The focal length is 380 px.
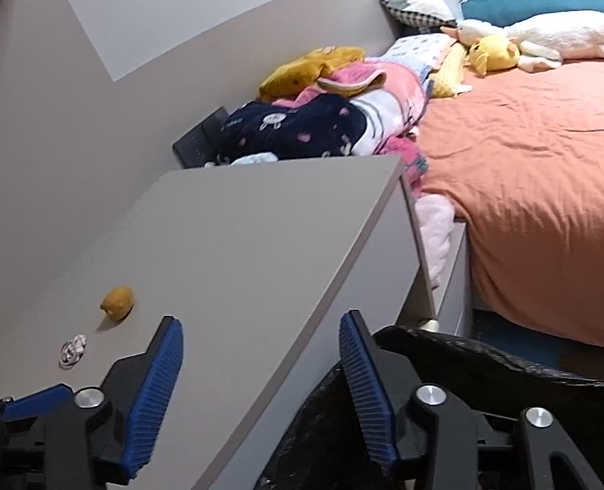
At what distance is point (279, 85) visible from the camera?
0.858m

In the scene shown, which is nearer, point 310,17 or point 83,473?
point 83,473

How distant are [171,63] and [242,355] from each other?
66.8 centimetres

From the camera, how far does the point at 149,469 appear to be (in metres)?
0.239

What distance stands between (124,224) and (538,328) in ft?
3.167

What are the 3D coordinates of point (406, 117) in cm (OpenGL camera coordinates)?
(27.9, 33.0, -94.0)

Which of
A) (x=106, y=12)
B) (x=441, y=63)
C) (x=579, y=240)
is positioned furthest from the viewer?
(x=441, y=63)

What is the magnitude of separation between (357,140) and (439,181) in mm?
270

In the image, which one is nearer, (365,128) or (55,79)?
(55,79)

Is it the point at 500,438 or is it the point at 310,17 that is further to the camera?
the point at 310,17

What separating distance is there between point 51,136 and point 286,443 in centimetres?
59.6

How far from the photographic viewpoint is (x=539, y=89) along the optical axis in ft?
3.251

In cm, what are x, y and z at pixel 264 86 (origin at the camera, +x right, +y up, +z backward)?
(-8.6, 39.3, -88.5)

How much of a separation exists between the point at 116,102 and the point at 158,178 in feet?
0.590

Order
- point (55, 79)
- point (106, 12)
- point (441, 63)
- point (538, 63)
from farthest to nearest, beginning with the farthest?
1. point (441, 63)
2. point (538, 63)
3. point (106, 12)
4. point (55, 79)

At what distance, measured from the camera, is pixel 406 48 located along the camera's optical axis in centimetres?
142.9

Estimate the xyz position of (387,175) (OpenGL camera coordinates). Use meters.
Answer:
(0.100, 0.080, -0.430)

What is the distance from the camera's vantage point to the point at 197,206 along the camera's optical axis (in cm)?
55.4

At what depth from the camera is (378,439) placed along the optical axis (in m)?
0.076

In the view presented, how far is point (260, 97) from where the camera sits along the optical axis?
91.5 cm

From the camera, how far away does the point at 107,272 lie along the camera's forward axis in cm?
50.9

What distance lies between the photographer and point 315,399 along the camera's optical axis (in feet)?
1.037

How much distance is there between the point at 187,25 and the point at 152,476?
33.32 inches
